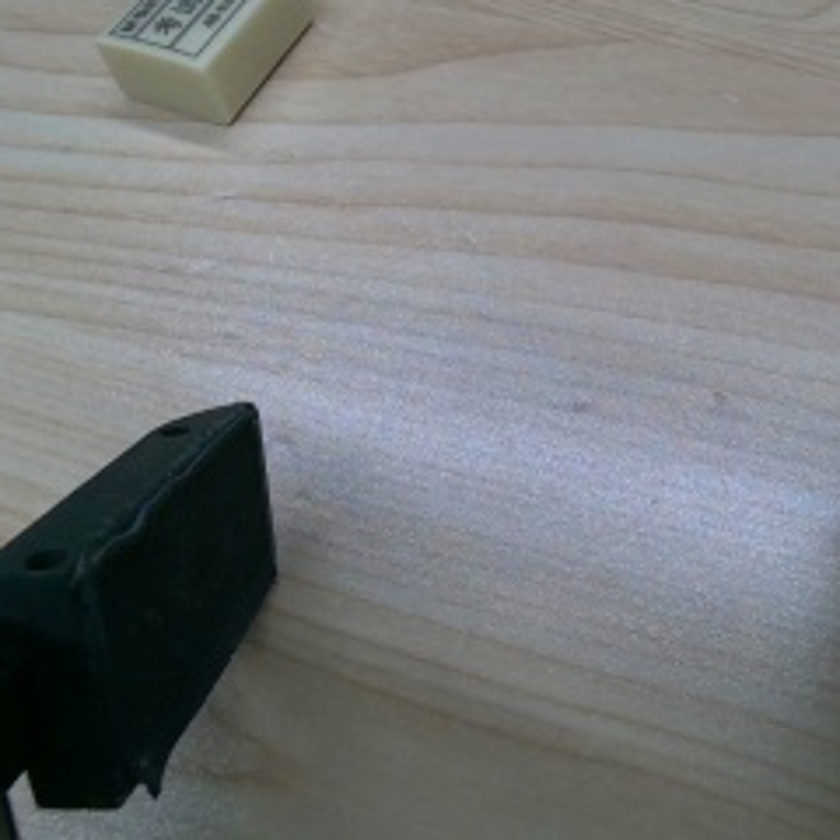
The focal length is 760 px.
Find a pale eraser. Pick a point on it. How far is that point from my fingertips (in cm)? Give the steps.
Where the fingertips would meet: pixel (590, 463), depth ≈ 11.2 cm
Pale eraser: pixel (194, 50), depth ≈ 12.6 cm
Forward = object depth - fingertip depth = 12.6 - 11.2 = 1.4 cm
Right of the fingertips ≈ -6.5 cm
Down from the fingertips ≈ -6.8 cm
Straight-line distance = sqrt(forward^2 + right^2 + down^2) = sqrt(1.4^2 + (-6.5)^2 + (-6.8)^2) = 9.5 cm
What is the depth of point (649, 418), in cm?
11.1
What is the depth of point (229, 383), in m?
0.113
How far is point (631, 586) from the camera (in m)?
0.100
